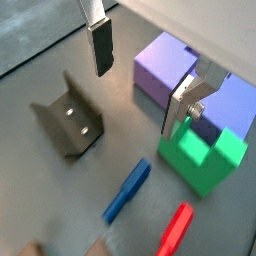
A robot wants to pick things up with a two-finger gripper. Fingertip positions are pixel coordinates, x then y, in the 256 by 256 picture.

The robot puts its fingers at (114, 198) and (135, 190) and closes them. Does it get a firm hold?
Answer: No

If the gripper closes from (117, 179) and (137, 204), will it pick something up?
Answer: Yes

